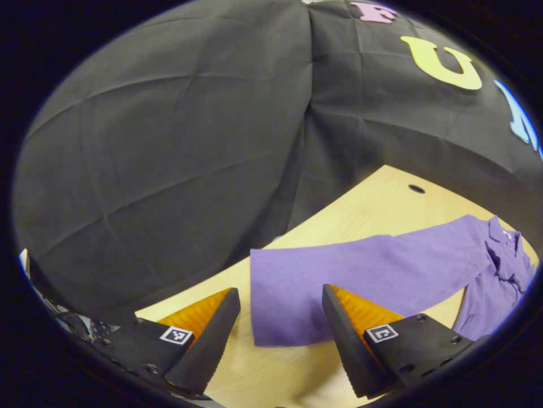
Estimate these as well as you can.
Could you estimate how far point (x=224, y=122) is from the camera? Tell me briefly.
It's about 563 mm away.
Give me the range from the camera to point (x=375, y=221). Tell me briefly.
Point (x=375, y=221) sits about 297 mm away.
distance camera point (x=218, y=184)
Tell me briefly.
Looks like 651 mm.
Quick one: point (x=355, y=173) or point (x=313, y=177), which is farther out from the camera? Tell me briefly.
My answer is point (x=313, y=177).
